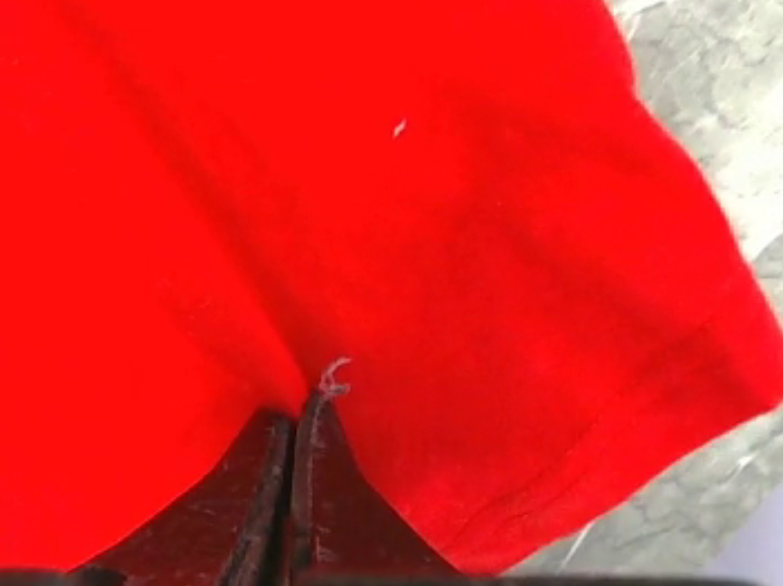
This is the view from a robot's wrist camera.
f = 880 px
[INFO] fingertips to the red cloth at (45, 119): 6 centimeters.
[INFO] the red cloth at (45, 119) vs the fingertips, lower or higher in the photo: Higher.
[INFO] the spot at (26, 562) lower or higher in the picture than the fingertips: Lower.
